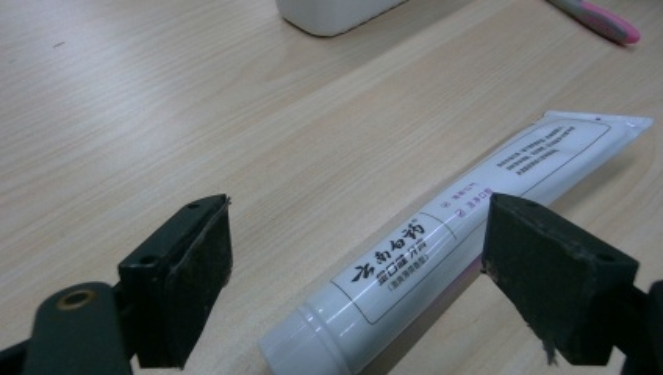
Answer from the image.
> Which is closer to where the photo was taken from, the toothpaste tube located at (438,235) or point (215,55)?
toothpaste tube located at (438,235)
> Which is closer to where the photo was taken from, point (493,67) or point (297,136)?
point (297,136)
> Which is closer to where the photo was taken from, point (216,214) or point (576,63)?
point (216,214)
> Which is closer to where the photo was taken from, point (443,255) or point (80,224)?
point (443,255)
